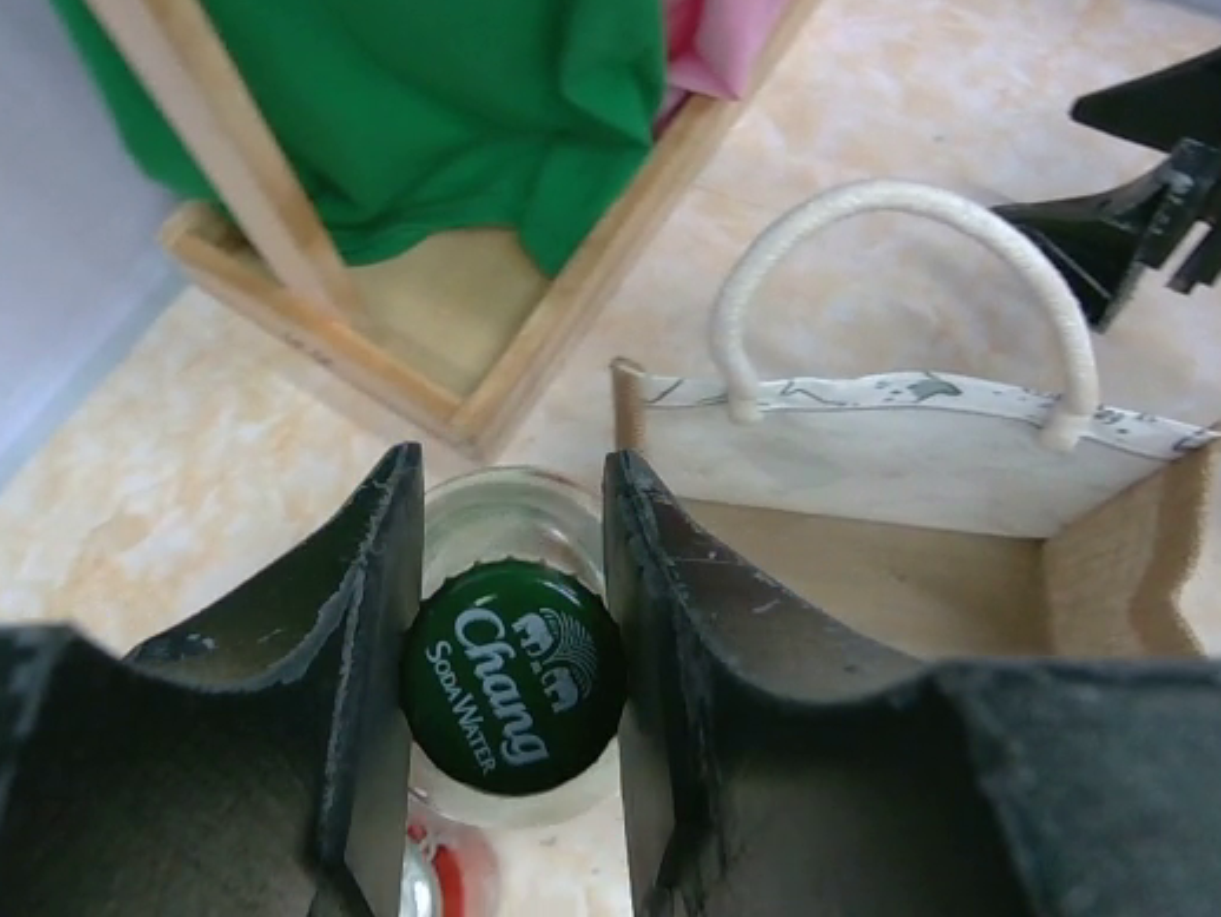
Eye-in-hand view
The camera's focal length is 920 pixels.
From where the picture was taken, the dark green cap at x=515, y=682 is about 10.7 cm away.
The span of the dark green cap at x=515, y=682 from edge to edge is 2.6 cm.
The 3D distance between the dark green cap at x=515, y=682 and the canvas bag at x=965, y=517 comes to 38.4 cm.
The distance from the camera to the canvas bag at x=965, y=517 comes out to 42.7 cm.
